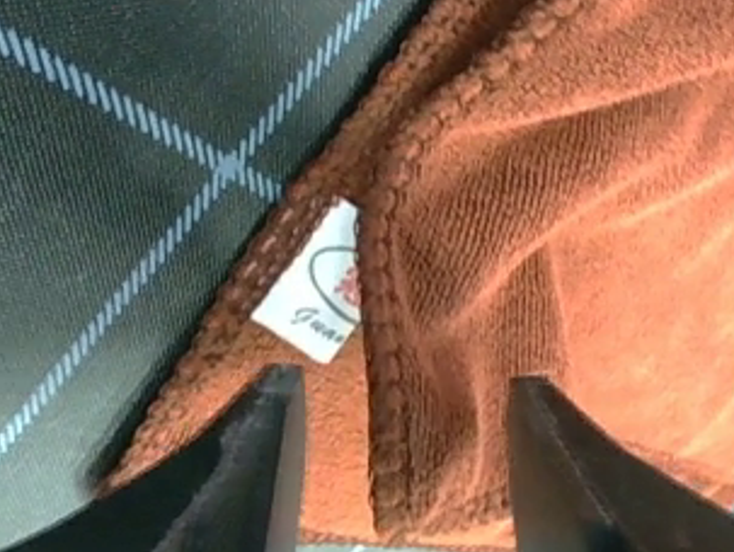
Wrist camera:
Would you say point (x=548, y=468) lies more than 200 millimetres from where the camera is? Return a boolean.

False

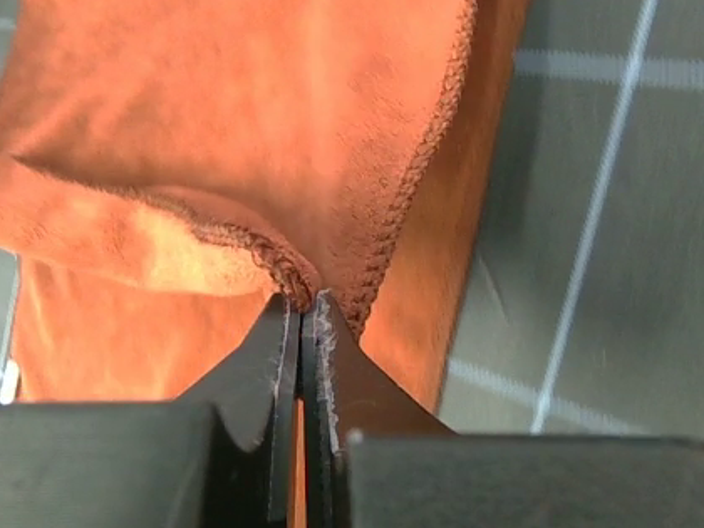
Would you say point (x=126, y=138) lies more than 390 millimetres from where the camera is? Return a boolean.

False

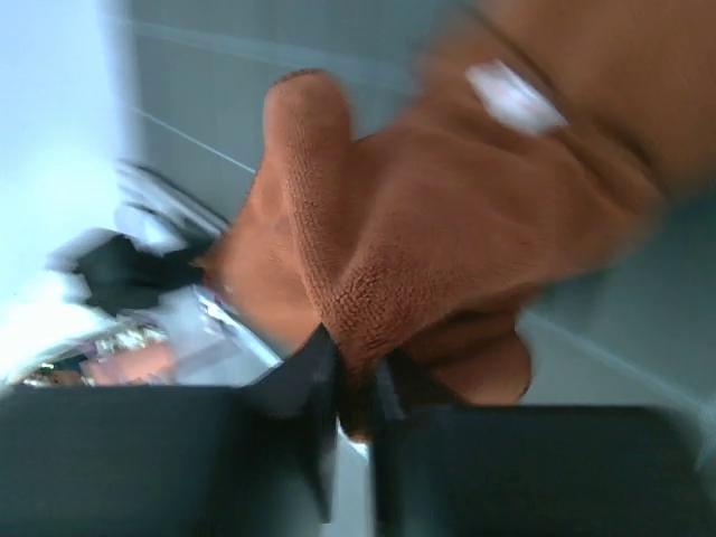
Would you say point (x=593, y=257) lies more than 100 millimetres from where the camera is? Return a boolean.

True

